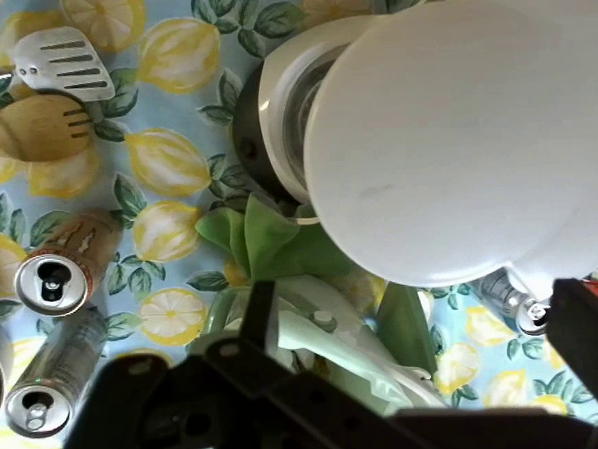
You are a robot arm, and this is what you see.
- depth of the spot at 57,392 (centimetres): 44.2
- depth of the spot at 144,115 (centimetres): 53.8
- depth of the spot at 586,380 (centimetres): 13.2
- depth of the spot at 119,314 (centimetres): 59.2
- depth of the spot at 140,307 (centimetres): 59.3
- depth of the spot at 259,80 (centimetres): 51.8
